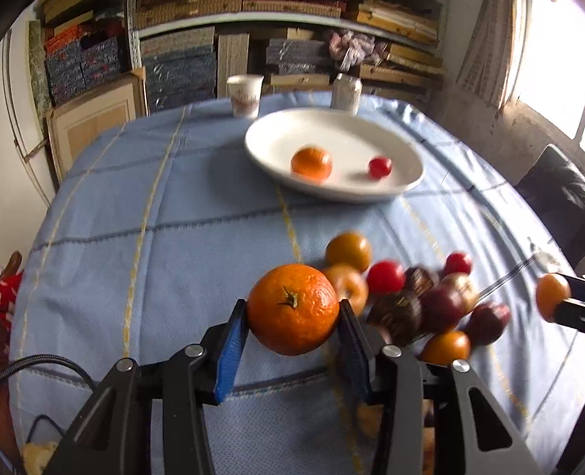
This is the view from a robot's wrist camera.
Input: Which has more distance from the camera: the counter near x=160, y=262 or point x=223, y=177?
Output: point x=223, y=177
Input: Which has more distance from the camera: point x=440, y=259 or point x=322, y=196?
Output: point x=322, y=196
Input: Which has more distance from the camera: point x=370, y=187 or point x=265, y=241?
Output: point x=370, y=187
